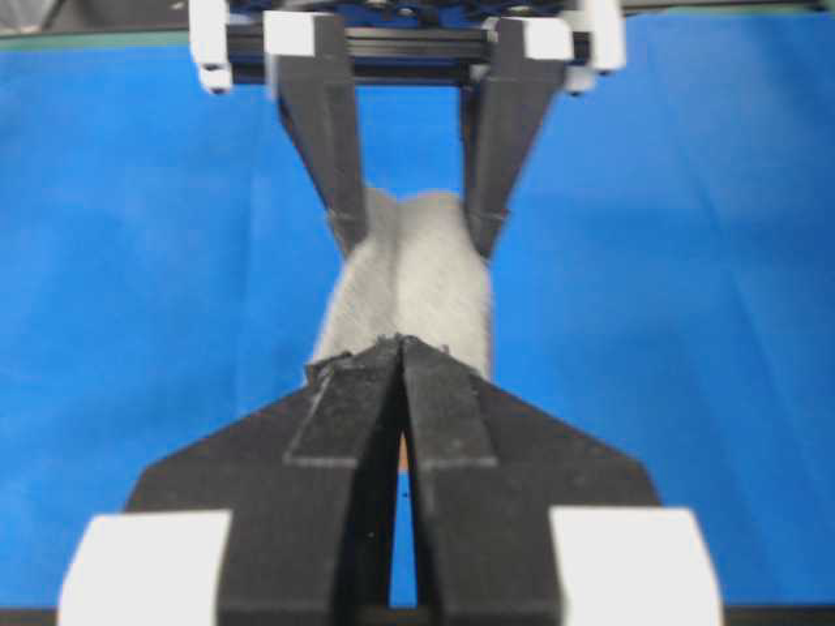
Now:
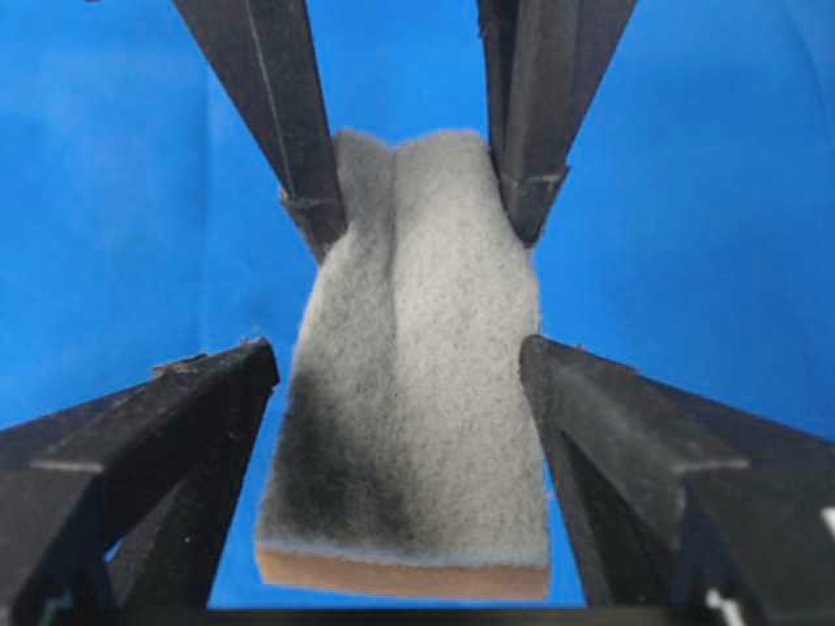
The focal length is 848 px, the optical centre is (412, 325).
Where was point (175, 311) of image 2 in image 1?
[214, 358]
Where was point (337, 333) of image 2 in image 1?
[360, 296]
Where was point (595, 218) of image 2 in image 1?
[549, 315]
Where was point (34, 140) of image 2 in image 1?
[113, 230]
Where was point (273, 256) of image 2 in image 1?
[296, 324]
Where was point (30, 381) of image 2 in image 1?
[93, 401]
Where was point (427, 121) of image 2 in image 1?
hidden
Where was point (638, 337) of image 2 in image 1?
[577, 399]
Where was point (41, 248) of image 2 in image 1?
[111, 307]
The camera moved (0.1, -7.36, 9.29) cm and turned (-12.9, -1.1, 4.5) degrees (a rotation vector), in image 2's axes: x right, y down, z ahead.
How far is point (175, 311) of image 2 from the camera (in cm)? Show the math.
Same point in image 1: (214, 358)
Lens distortion: small
Corrected for the turn = (214, 358) rotated by (12.9, 1.1, -4.5) degrees = (224, 181)
Shift in y = 181 - 311 = -130 px
Pixels from centre = 181 - 325 = -144 px
Depth = (focal length × move down - pixels from centre × move ahead) / shift = (848 × (-7.36) - (-144) × 9.29) / (-130) = (-6241.28 - (-1337.76)) / (-130) = -4903.52 / (-130) = 37.7 cm
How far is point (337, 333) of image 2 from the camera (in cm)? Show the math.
Same point in image 1: (360, 296)
Lens distortion: small
Corrected for the turn = (360, 296) rotated by (12.9, 1.1, -4.5) degrees = (365, 104)
Shift in y = 104 - 333 = -229 px
Pixels from centre = 104 - 325 = -221 px
Depth = (focal length × move down - pixels from centre × move ahead) / shift = (848 × (-7.36) - (-221) × 9.29) / (-229) = (-6241.28 - (-2053.09)) / (-229) = -4188.19 / (-229) = 18.3 cm
